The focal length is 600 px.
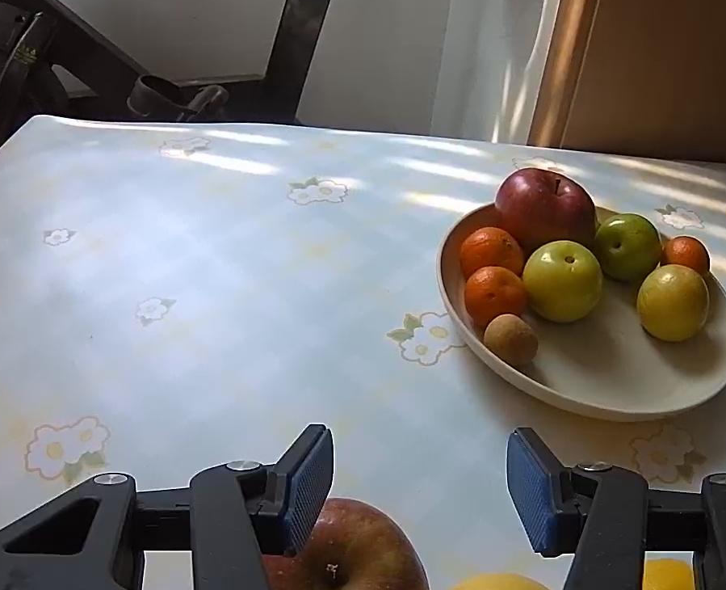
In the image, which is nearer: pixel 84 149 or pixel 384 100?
pixel 84 149

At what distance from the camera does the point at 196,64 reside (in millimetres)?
1093

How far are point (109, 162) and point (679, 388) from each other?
46.2cm

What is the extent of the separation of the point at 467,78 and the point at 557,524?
94.8 cm

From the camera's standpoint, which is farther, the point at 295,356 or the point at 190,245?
the point at 190,245

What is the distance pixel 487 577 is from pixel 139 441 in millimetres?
174

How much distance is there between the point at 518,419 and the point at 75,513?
0.252 metres

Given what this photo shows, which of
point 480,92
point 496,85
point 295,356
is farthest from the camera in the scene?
point 480,92

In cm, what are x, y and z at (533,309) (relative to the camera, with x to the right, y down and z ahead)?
(10.4, 0.9, 36.0)

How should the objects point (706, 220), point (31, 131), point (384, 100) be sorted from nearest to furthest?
point (706, 220), point (31, 131), point (384, 100)

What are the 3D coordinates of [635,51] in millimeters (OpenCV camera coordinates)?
(267, -244, 521)

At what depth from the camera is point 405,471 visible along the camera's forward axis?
0.275 meters

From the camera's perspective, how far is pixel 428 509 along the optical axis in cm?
26.0

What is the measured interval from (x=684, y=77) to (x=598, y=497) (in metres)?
0.601

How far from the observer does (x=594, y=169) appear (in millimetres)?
524

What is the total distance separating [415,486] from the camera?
26.9 centimetres

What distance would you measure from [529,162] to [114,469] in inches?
16.74

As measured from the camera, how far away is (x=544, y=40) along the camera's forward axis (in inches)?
24.38

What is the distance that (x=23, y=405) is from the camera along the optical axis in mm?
282

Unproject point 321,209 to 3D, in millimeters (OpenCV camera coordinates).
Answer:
(-30, -62, 435)

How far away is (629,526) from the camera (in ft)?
0.255

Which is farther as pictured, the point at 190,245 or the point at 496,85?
the point at 496,85

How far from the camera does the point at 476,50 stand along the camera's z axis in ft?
2.923
